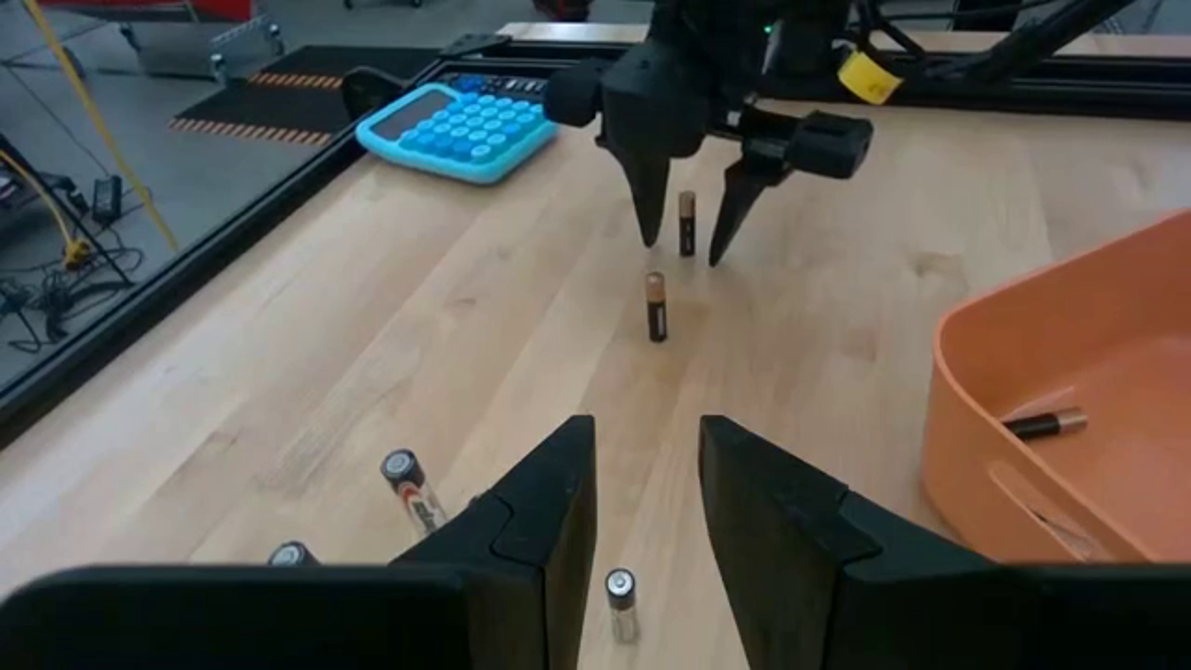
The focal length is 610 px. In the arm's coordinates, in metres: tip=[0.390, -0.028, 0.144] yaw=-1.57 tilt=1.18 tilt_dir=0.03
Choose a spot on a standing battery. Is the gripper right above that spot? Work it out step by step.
Standing battery: pixel (687, 222)
Spot straight below the gripper: below the image
Error right in the image ~ 0.036 m
Error up in the image ~ 0.262 m
Image right, in the arm's axes = (cos(yaw), sin(yaw)) = (cos(-1.57), sin(-1.57)) = (0.001, -1.000)
Image up, in the arm's axes = (-sin(yaw), cos(yaw)) = (1.000, 0.001)
Move = error right * image right + error up * image up = 0.036 * (0.001, -1.000) + 0.262 * (1.000, 0.001) = (0.262, -0.036) m
Target = tip + move = (0.390, -0.028) + (0.262, -0.036) = (0.652, -0.064) m
Length of the move = sqrt(0.262**2 + (-0.036)**2) = 0.264 m
Lined up (within 0.02 m)? 0.264 >= 0.02, so no
